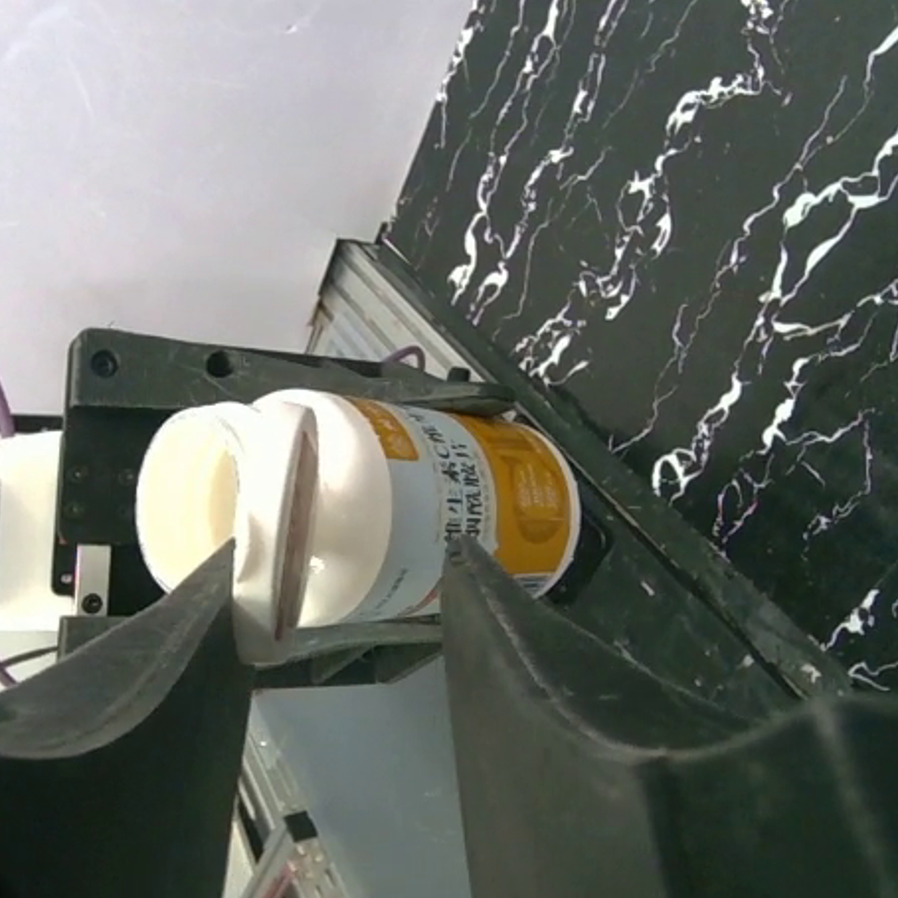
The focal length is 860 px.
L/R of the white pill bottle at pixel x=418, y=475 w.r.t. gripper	right
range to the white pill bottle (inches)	6.7
